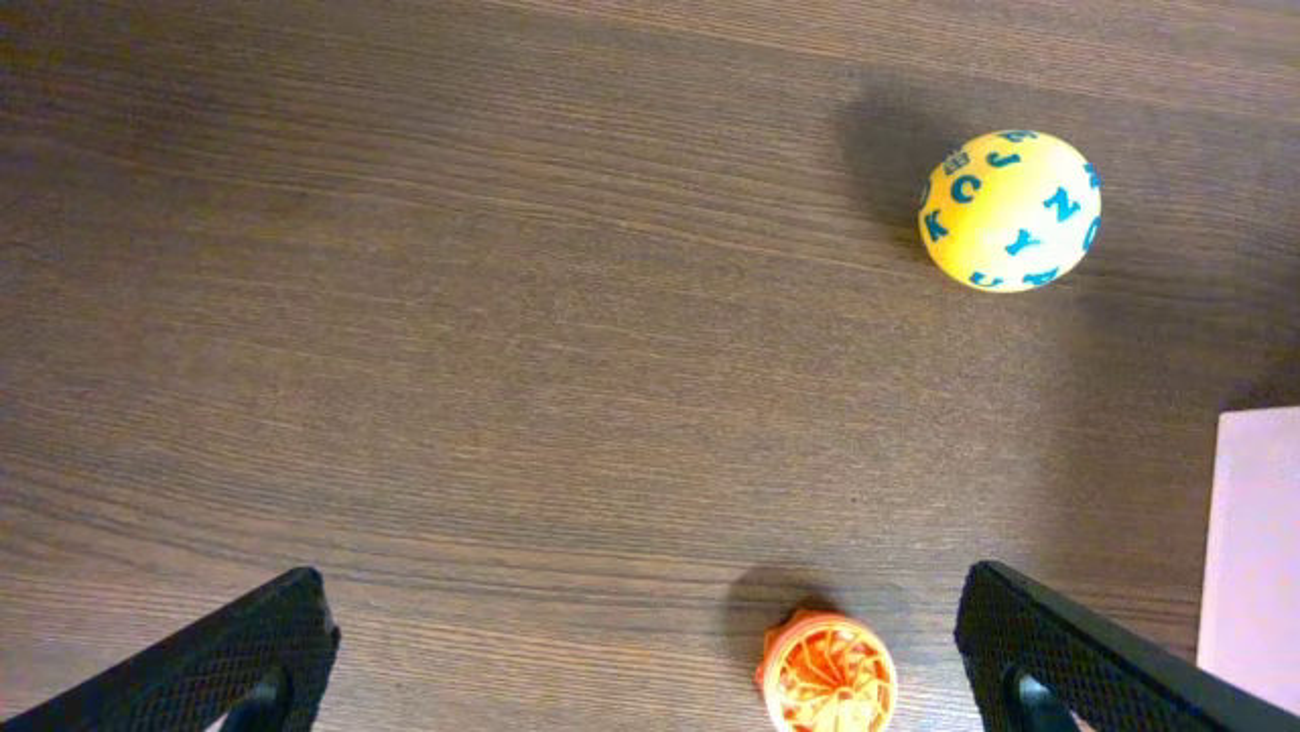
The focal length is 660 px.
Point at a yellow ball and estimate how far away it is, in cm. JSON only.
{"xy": [1008, 216], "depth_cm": 24.7}
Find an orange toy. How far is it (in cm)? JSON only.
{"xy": [827, 678], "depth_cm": 24.8}
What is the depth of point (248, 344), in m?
0.283
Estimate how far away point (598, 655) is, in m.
0.272
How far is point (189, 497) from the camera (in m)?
0.273
